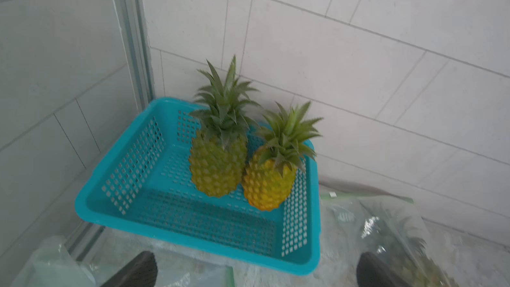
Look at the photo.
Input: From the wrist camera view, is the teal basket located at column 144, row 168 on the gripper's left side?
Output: yes
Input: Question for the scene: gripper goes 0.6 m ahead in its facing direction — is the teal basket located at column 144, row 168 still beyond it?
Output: no
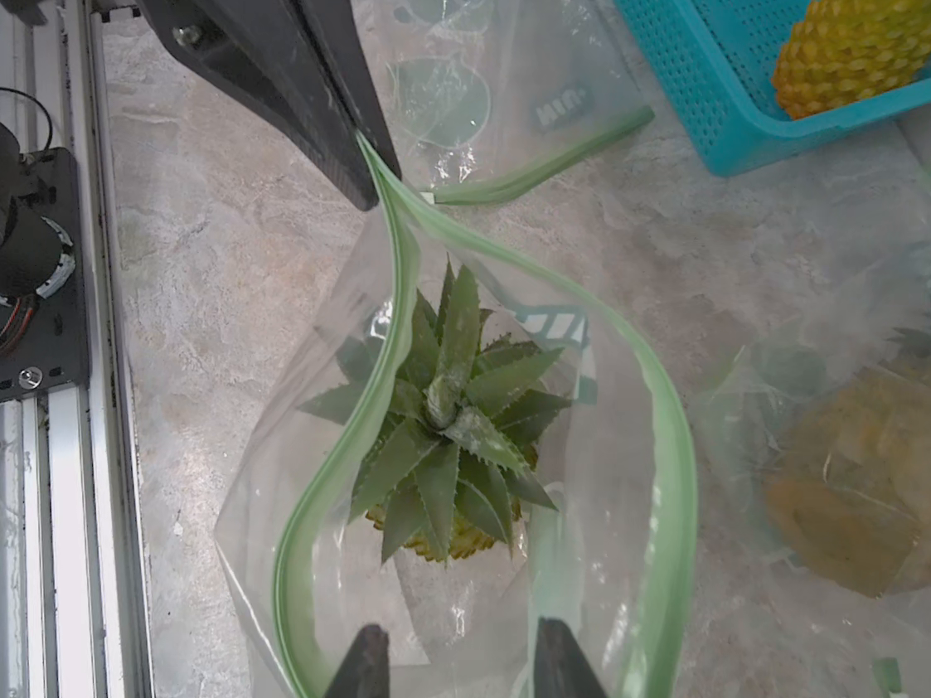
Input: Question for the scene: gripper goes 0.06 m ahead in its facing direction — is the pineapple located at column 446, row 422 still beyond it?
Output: yes
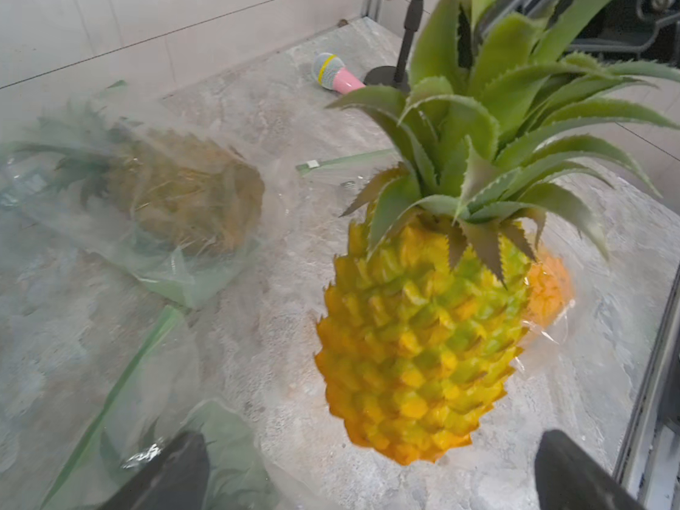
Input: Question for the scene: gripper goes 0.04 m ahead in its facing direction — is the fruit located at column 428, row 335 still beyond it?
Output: yes
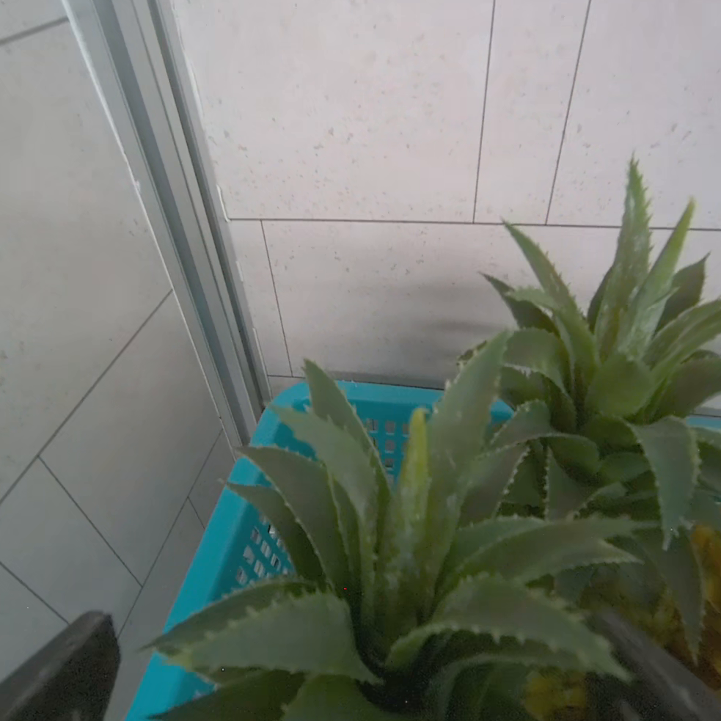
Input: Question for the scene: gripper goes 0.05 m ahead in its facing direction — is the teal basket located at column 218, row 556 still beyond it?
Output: yes
